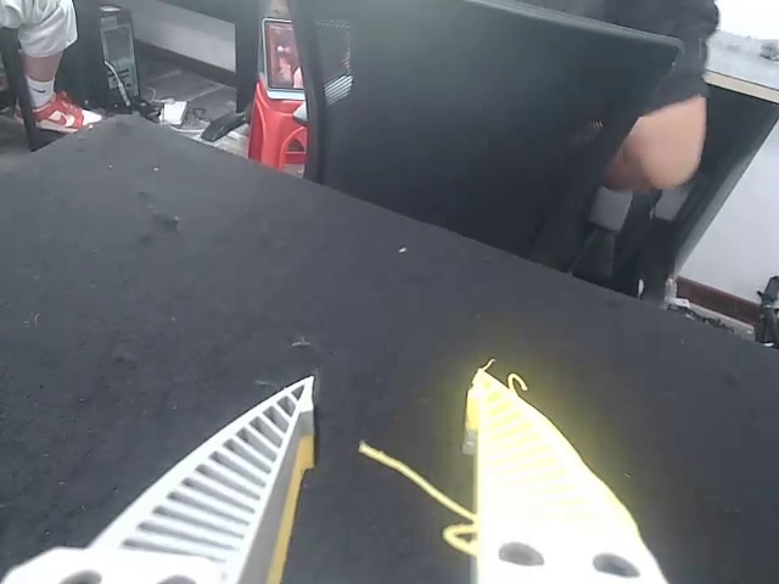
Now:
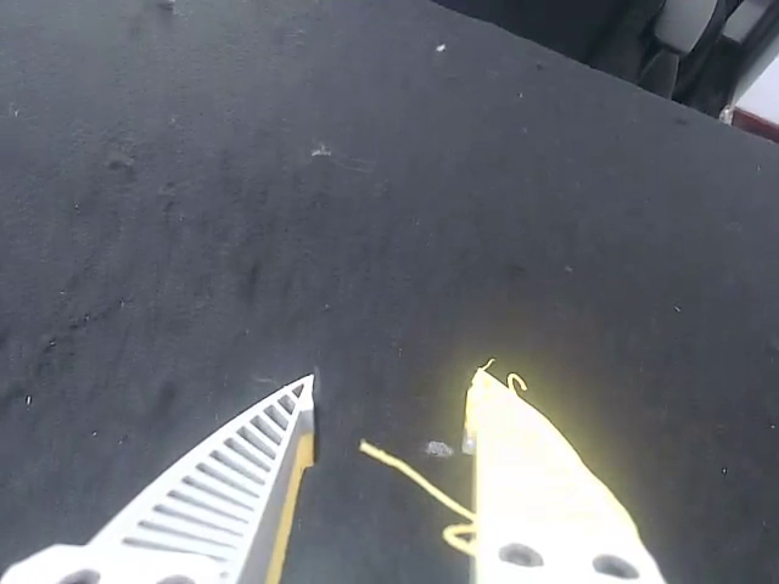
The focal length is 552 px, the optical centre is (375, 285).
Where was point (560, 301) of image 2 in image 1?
hidden
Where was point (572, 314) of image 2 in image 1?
hidden
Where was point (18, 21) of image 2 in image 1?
[41, 236]
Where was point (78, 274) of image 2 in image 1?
[75, 462]
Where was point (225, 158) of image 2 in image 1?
[216, 351]
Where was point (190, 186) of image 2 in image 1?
[183, 377]
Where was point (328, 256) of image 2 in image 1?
hidden
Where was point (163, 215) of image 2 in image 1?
[157, 405]
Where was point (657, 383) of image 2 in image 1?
hidden
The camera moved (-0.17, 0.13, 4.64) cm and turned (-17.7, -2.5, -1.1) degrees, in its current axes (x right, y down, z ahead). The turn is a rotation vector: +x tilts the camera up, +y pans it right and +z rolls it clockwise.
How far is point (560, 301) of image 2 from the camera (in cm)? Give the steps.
Match in image 1: hidden, so can't triangulate
Depth by eye ≈ 31.3 cm
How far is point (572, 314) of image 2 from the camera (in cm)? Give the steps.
Match in image 1: hidden, so can't triangulate
Depth by eye ≈ 30.9 cm
